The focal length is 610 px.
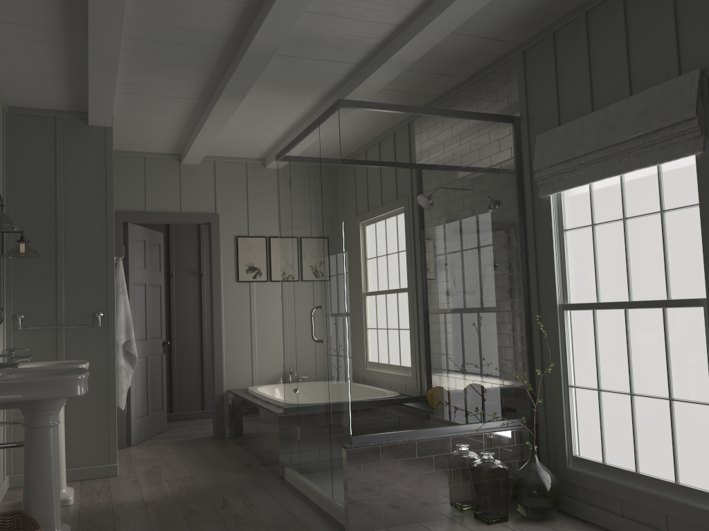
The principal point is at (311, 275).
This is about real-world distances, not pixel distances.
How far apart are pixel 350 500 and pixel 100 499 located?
179cm

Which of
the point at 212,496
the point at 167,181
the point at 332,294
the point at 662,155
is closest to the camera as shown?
the point at 662,155

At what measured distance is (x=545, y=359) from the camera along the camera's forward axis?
360cm

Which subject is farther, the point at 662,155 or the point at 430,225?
the point at 430,225

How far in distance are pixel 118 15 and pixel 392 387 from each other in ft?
7.92

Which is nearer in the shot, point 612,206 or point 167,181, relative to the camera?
point 612,206

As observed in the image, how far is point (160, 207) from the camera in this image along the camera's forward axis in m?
5.89

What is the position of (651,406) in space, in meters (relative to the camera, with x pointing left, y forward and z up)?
(-1.63, 2.94, -0.63)

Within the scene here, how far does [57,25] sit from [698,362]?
361 centimetres

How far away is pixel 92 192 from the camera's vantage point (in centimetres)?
471

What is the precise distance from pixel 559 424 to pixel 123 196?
424 centimetres

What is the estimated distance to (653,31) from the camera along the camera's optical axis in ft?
9.50

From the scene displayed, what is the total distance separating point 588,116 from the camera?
3247 millimetres

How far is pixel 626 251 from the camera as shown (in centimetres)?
311

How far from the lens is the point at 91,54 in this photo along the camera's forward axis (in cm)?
348

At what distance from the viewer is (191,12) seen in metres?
3.24

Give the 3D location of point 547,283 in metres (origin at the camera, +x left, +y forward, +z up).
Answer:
(-1.37, 3.56, -0.05)

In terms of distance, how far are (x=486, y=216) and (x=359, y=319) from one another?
1053 millimetres

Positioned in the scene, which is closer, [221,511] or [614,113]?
[614,113]

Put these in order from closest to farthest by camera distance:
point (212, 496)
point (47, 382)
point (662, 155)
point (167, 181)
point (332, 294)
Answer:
point (662, 155) → point (47, 382) → point (332, 294) → point (212, 496) → point (167, 181)

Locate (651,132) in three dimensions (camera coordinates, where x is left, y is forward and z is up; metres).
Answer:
(-1.59, 2.85, 0.67)

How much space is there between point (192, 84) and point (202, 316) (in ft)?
11.6

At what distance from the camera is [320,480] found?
376 cm
